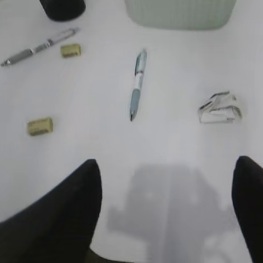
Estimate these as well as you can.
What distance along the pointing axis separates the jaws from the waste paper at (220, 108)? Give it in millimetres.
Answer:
255 mm
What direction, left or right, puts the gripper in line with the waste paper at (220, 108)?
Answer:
Right
